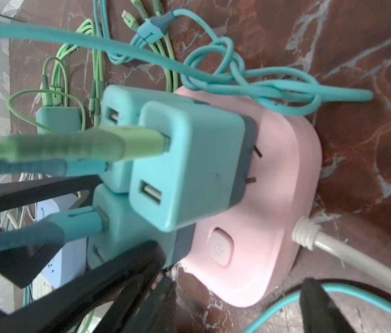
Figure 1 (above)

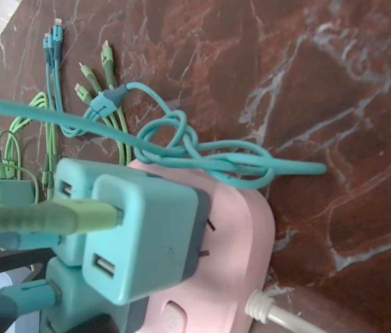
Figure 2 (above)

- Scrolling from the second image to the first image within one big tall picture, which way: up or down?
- down
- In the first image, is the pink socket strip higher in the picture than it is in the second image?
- yes
